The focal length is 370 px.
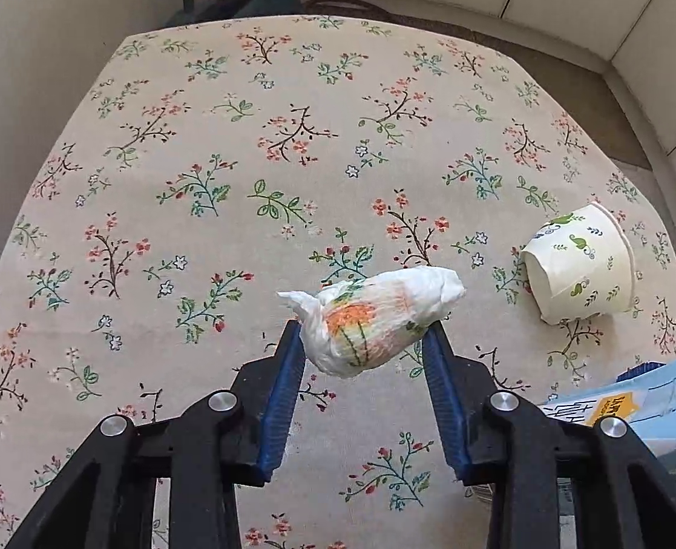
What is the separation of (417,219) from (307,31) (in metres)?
0.211

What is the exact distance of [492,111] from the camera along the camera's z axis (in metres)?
0.294

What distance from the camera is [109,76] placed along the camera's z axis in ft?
0.901

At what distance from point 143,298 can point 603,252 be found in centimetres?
29.9

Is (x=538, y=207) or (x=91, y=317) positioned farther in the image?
(x=538, y=207)

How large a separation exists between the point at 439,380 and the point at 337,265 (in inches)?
5.48

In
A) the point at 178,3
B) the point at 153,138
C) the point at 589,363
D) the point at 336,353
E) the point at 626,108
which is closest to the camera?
the point at 336,353

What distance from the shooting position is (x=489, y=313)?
0.225 meters

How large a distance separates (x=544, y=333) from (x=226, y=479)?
8.90 inches

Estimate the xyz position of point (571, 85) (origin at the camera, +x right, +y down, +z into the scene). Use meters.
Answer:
(0.635, -0.508, 0.776)

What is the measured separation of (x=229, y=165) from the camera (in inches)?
9.43

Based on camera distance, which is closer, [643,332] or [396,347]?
[396,347]

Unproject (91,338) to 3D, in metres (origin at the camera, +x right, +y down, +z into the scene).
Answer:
(-0.151, 0.042, 0.190)

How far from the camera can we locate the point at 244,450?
0.073 meters

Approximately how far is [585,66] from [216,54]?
1.099 metres

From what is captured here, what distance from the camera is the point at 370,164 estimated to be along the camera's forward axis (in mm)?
251

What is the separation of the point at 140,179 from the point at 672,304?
0.460 metres

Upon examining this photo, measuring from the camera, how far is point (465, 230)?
9.73 inches

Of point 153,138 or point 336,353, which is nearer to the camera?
point 336,353

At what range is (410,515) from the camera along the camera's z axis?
17.5cm

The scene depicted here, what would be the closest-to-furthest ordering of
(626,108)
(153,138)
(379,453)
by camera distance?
(379,453), (153,138), (626,108)

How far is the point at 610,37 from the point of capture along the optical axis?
68.1 cm

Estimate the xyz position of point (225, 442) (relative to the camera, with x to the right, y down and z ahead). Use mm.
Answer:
(-25, 38, 75)
